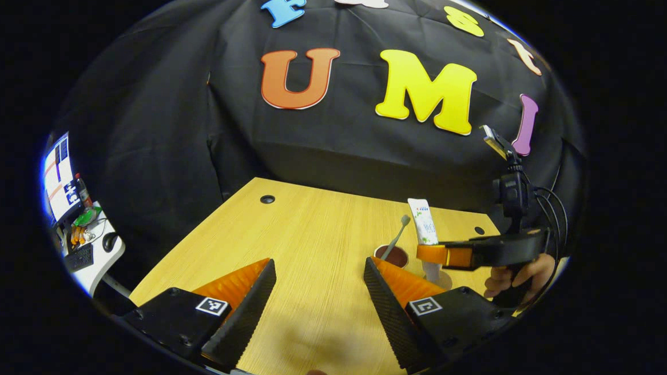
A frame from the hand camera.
- Pixel (468,222) or the wooden table at pixel (302,235), farther from camera?
- pixel (468,222)
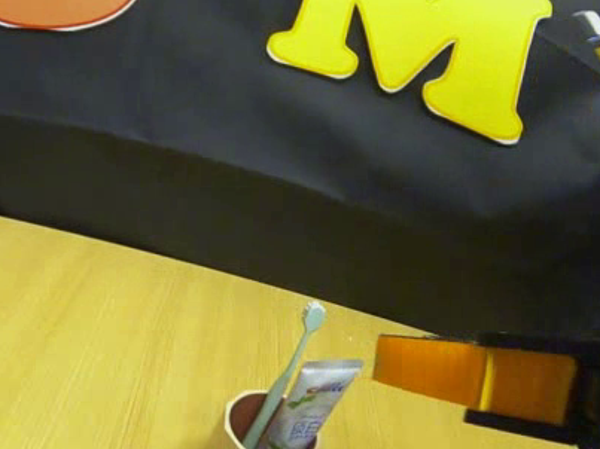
- The toothpaste at pixel (316,408) or the pale wooden bench at pixel (23,408), farther from camera?
- the pale wooden bench
